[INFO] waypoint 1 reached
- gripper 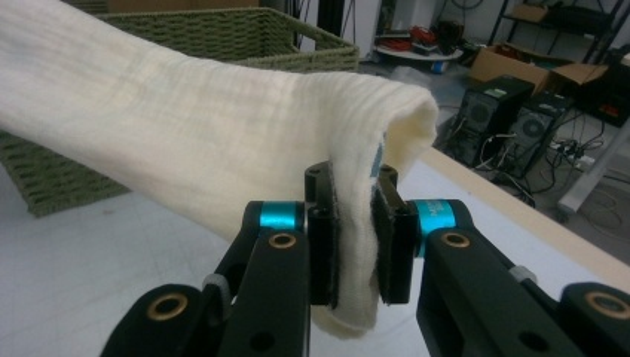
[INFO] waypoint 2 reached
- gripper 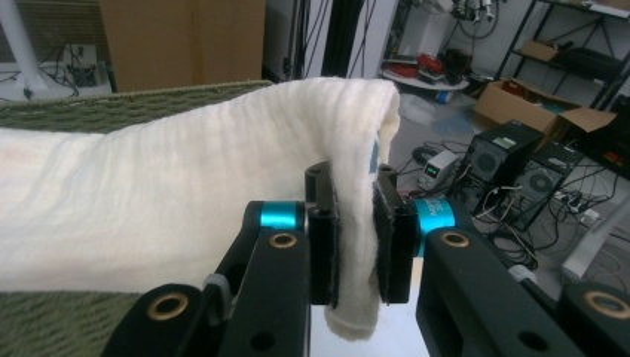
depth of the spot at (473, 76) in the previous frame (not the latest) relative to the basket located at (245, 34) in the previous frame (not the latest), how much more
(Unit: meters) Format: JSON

{"estimate_m": 1.82}

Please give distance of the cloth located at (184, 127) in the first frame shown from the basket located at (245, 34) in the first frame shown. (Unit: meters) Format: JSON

{"estimate_m": 0.49}

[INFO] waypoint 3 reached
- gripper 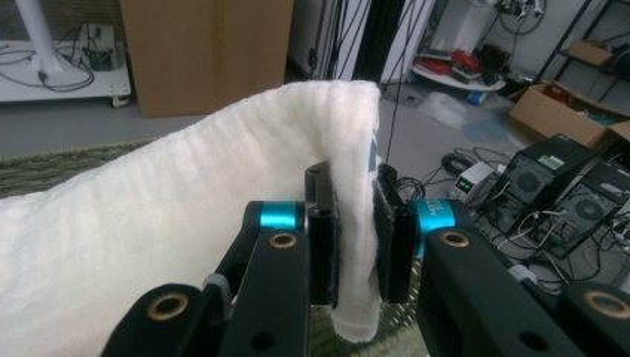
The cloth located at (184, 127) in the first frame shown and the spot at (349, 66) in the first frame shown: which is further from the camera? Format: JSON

{"estimate": "spot at (349, 66) in the first frame shown"}

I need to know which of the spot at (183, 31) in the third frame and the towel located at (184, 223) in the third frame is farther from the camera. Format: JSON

{"estimate": "spot at (183, 31) in the third frame"}

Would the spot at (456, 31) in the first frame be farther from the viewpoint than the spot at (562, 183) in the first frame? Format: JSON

{"estimate": true}

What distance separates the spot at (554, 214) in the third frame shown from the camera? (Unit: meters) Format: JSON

{"estimate_m": 1.25}

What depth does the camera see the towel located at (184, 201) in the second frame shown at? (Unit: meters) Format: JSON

{"estimate_m": 0.16}

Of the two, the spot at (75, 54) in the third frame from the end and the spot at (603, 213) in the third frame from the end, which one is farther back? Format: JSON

{"estimate": "spot at (603, 213) in the third frame from the end"}

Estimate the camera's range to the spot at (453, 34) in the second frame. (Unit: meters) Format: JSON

{"estimate_m": 2.95}

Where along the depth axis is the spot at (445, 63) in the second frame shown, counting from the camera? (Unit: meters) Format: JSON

{"estimate_m": 2.77}

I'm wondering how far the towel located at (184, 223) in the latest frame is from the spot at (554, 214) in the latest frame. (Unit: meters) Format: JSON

{"estimate_m": 1.48}

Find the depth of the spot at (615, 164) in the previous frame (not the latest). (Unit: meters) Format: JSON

{"estimate_m": 2.09}

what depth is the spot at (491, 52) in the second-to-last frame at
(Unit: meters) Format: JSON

{"estimate_m": 2.76}

